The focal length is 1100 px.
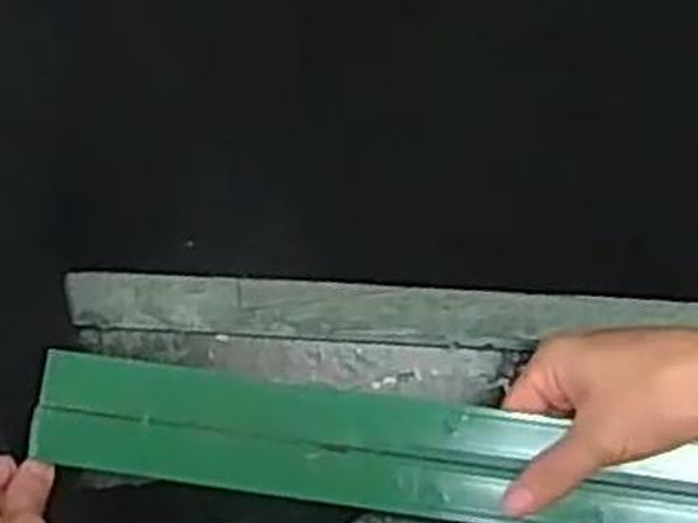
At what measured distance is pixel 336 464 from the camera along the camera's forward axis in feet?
1.935

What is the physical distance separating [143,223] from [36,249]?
0.065 meters

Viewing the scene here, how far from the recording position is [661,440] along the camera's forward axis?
1.736 ft

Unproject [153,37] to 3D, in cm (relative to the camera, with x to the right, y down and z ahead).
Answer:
(-11.6, -13.3, 66.0)

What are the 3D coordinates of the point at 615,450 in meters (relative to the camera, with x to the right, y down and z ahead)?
(0.131, 0.093, 0.537)

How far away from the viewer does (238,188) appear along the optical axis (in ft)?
2.132

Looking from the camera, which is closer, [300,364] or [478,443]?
[478,443]

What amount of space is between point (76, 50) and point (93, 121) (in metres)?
0.043

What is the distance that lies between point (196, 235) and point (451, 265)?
151 millimetres

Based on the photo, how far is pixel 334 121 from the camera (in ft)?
2.155

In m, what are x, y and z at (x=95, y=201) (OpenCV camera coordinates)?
(-0.149, -0.035, 0.650)

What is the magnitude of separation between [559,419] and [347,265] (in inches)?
6.10

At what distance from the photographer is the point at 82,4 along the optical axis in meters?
0.658

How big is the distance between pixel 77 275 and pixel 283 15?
196 millimetres

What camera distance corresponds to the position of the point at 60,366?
2.039 feet

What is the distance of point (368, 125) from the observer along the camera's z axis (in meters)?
0.656

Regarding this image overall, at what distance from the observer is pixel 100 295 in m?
0.644

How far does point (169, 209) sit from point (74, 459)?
0.154 meters

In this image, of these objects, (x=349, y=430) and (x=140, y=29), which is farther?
(x=140, y=29)

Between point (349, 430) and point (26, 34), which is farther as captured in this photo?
point (26, 34)

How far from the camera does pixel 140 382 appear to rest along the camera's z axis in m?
0.616
